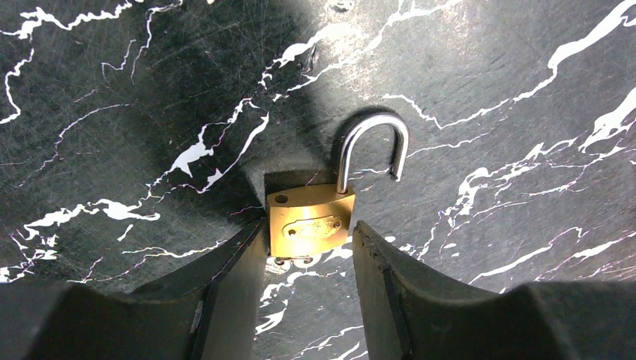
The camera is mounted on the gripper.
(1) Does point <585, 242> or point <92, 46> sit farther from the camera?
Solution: point <585, 242>
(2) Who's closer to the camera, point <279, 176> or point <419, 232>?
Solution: point <279, 176>
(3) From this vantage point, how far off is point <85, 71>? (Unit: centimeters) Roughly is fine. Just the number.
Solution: 10
